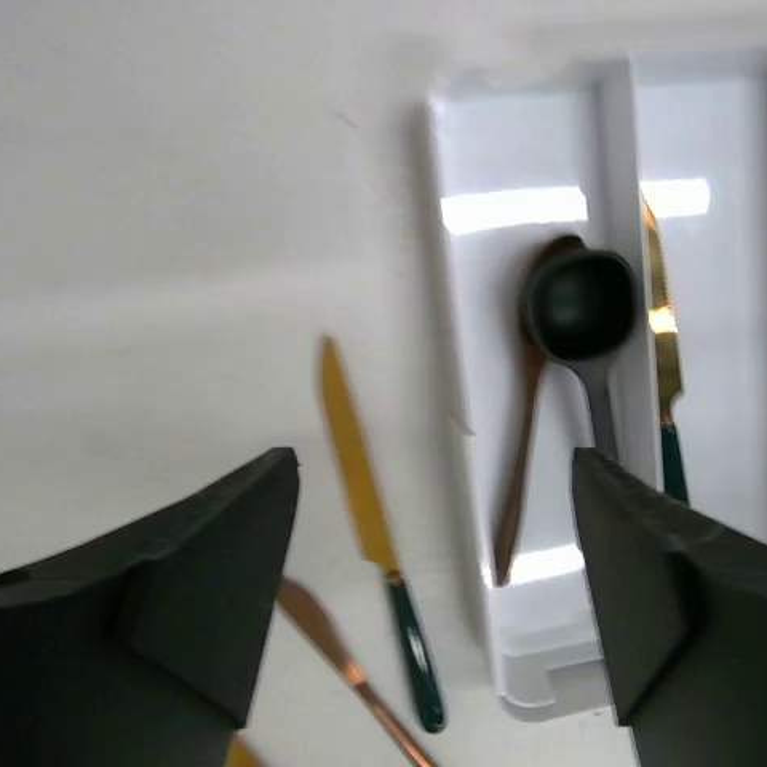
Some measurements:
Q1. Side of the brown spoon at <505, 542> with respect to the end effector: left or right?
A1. Hmm, right.

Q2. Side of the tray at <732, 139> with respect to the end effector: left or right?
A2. Hmm, right.

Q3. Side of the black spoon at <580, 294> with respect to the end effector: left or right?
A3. Hmm, right.

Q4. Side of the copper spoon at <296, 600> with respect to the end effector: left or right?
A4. Hmm, left.

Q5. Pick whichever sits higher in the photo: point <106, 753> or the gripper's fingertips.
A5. The gripper's fingertips are higher in the photo.

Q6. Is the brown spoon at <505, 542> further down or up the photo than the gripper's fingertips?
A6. The brown spoon at <505, 542> is further down in the photo.

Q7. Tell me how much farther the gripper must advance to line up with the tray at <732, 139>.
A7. About 18.1cm along the axis.

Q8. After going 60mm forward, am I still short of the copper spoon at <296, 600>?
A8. nope

